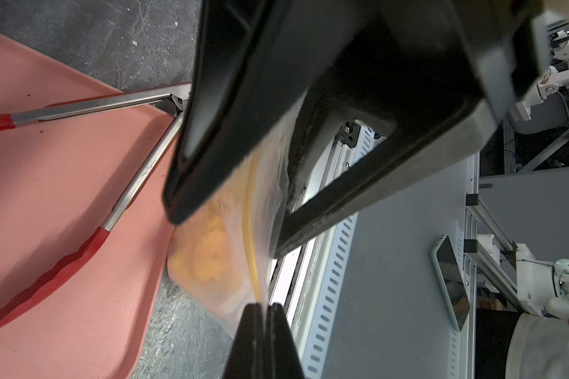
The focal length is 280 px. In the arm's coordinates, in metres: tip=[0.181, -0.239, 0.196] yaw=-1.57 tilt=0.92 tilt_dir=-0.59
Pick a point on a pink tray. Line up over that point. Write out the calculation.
Pink tray: pixel (1, 199)
Where the gripper would land: (136, 271)
Error right in the picture ≈ -0.094 m
Error up in the picture ≈ 0.050 m
Picture right, in the arm's axes = (cos(yaw), sin(yaw)) = (cos(-1.57), sin(-1.57)) = (0.001, -1.000)
Picture up, in the arm's axes = (-sin(yaw), cos(yaw)) = (1.000, 0.001)
Move = error right · picture right + error up · picture up = -0.094 · (0.001, -1.000) + 0.050 · (1.000, 0.001) = (0.050, 0.094) m
New position = tip + move = (0.181, -0.239) + (0.050, 0.094) = (0.231, -0.145) m
Distance to move = √(0.050² + 0.094²) = 0.106 m
Lined up before the move (within 0.02 m)? 0.106 ≥ 0.02, so no
